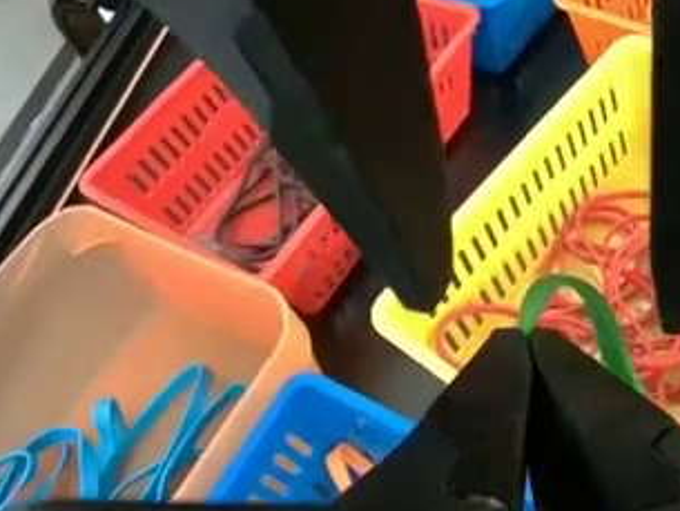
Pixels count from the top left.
Comparing the point at (518, 217) and the point at (103, 103), the more distant object is the point at (103, 103).
Measured in 3D, the distance from the point at (373, 355) to the point at (34, 72) is 198.0 cm.
The image puts the point at (373, 355) at a depth of 29.6 cm.
